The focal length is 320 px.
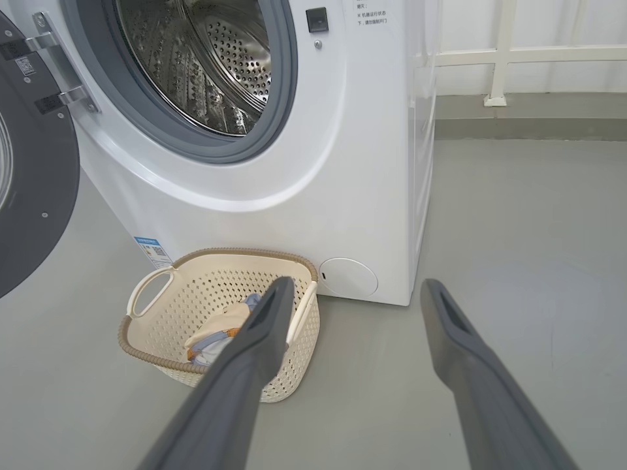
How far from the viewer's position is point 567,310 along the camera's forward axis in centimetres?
48.9

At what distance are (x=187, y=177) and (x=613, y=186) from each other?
36.91 inches

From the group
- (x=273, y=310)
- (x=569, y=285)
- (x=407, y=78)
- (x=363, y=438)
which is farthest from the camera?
(x=569, y=285)

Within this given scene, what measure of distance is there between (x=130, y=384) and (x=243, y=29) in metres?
0.659

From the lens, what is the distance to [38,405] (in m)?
0.579

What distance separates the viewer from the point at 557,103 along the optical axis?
0.945 meters

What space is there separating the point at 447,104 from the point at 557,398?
942mm

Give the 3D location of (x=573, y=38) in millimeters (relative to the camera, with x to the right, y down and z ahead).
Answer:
(742, -564, 834)

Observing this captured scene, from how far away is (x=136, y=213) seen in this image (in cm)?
63.2

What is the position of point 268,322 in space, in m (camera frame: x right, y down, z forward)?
(-0.010, 0.020, 0.075)

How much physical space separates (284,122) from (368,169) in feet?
0.403

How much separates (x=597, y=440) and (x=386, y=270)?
0.337 metres

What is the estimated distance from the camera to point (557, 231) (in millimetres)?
628

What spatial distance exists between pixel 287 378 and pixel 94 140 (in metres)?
0.466

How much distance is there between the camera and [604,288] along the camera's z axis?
503mm

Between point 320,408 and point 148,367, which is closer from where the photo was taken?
point 320,408

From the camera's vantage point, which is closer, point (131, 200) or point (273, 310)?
point (273, 310)

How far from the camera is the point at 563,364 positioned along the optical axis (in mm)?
429

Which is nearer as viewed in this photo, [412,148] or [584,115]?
[412,148]

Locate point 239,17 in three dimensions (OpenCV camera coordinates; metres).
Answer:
(-0.135, -0.397, 0.602)

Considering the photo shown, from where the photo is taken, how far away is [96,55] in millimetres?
443

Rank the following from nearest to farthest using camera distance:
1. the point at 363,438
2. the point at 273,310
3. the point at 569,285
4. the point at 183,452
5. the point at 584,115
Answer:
1. the point at 183,452
2. the point at 273,310
3. the point at 363,438
4. the point at 569,285
5. the point at 584,115

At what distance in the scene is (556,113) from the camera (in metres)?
0.897
